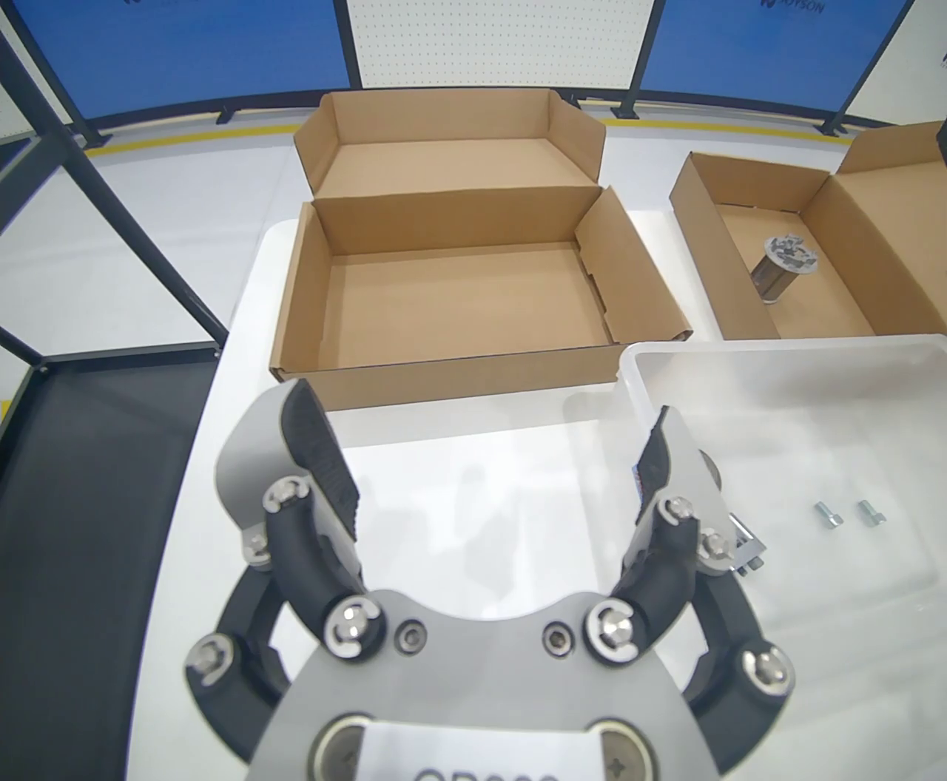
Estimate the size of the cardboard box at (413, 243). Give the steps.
Physical size ≈ 31.4 cm
Edge pixels: (293, 255), (629, 223)
Size in pixels = sqrt((629 - 293)^2 + (255 - 223)^2) = 338 px
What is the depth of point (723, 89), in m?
1.66
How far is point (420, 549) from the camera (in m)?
0.26
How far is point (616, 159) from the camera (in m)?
1.52
